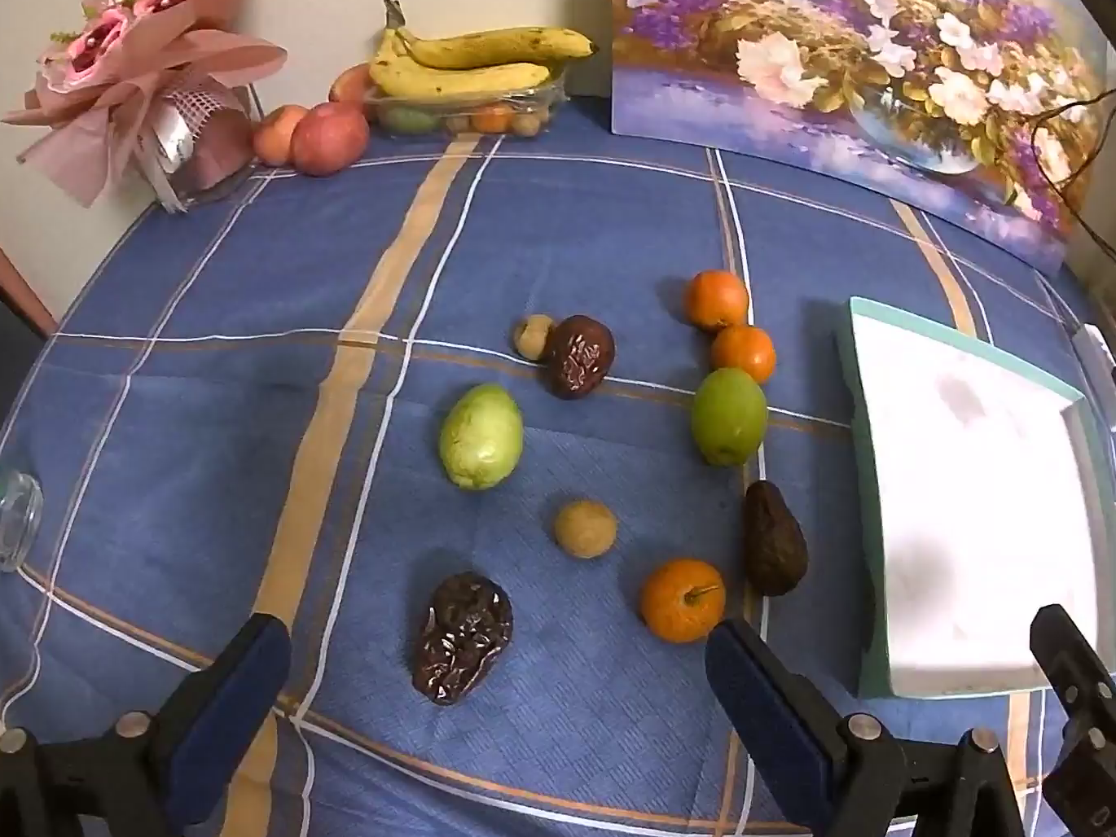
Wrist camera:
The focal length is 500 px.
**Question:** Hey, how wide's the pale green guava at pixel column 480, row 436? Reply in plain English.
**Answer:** It's about 1.5 inches across.

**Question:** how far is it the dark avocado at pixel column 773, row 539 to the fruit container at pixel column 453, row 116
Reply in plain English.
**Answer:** It's about 17.4 inches.

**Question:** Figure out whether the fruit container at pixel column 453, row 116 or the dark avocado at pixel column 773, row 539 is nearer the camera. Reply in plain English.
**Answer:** That's the dark avocado.

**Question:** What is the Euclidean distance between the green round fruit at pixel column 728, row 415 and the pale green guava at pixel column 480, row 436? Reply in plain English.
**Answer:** Best guess: 4.5 inches.

